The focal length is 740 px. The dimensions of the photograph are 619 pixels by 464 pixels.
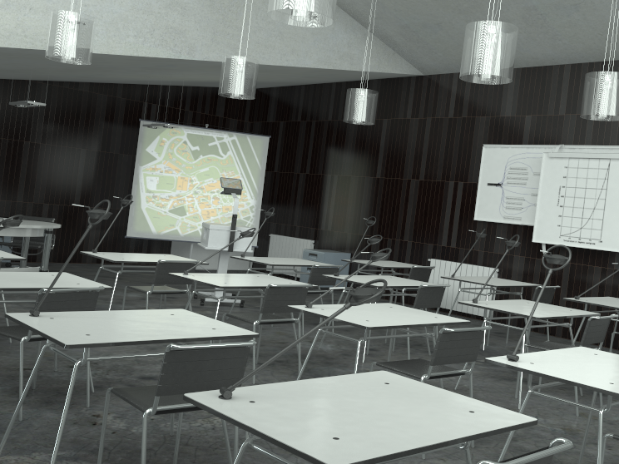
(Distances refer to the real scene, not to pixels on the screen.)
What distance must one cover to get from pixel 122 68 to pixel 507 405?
20.2ft

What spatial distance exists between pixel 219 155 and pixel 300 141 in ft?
4.77

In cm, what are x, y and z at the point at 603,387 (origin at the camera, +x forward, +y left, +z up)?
(293, -118, -63)

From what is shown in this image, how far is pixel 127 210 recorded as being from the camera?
12024 mm

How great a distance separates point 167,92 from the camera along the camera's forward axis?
12.3m

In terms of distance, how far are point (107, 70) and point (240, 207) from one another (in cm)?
333

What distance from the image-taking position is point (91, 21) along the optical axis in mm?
6068

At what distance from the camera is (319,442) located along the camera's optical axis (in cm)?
196

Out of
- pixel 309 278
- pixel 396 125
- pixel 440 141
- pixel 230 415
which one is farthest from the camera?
pixel 396 125

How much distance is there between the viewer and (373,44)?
9.65 m

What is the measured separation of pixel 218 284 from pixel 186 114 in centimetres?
789

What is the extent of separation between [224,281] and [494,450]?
7.34 feet

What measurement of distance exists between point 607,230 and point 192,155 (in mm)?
6342

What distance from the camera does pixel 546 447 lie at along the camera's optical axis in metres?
2.06

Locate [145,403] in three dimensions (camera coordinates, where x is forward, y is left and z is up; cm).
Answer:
(304, 66, -69)

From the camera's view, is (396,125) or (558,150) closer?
(558,150)

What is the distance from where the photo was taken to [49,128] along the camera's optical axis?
11071 millimetres

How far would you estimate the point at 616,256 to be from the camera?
8.03 m

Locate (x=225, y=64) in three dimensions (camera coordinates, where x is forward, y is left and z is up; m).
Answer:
(7.10, 0.80, 1.61)

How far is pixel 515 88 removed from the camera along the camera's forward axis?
30.1 ft

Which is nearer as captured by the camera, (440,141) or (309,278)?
(309,278)

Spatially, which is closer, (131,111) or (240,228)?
(240,228)

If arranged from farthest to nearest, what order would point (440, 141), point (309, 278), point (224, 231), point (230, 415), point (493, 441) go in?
point (440, 141) → point (224, 231) → point (309, 278) → point (493, 441) → point (230, 415)
